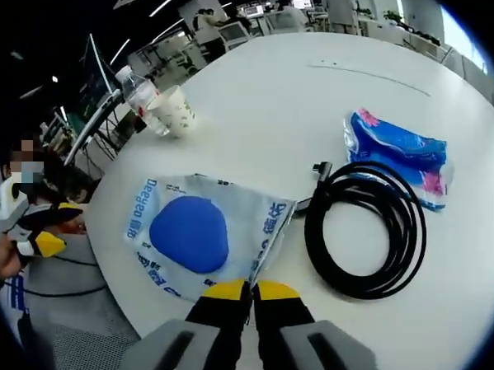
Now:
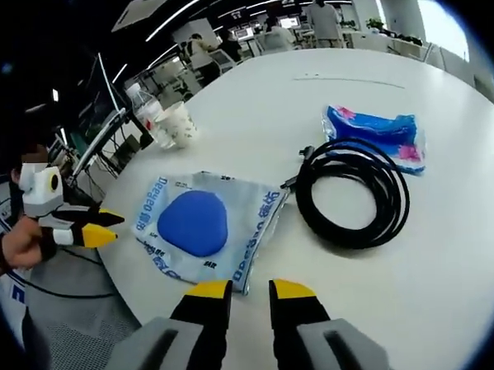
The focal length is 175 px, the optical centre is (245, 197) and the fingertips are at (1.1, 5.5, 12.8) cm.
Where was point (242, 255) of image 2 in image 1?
[246, 276]
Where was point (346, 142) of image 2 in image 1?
[370, 165]
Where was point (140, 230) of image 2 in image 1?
[132, 238]
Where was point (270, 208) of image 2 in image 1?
[276, 223]
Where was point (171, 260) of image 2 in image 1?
[168, 275]
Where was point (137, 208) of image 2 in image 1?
[126, 213]
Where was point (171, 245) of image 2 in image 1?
[167, 259]
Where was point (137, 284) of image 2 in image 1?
[135, 297]
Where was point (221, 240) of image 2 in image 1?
[221, 256]
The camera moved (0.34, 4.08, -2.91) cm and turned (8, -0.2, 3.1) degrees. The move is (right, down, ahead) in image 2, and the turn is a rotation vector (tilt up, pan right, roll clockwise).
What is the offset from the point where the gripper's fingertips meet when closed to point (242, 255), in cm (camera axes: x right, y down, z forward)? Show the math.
Same point in image 1: (246, 276)
Lens distortion: too large to triangulate
Estimated depth ~ 14.6 cm
Right of the camera ~ -0.3 cm
Down from the camera ~ 5.1 cm
Offset = (right, down, depth) - fingertips = (-0.3, 5.1, 14.6) - (1.1, 5.5, 12.8) = (-1.4, -0.4, 1.8) cm
Between the fingers? no
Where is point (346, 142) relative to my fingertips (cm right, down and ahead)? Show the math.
Same point in image 1: (370, 165)
Lens distortion: large, but it has little effect on this depth
Corrected for the turn = (370, 165) rotated by (-8, 0.2, -3.1) degrees = (367, 183)
Parallax in y = 183 - 142 = 41 px
Pixels from centre = 183 - 197 = -14 px
Depth = (focal length * move down - pixels from centre * move ahead) / parallax = (175 * 4.08 - (-14) * (-2.91)) / 41 = (714 - 40.74) / 41 = 673.26 / 41 = 16.4 cm
Right of the camera ~ 11.2 cm
Down from the camera ~ -6.1 cm
Offset = (right, down, depth) - fingertips = (11.2, -6.1, 16.4) - (1.1, 5.5, 12.8) = (10.1, -11.6, 3.6) cm
Between the fingers? no
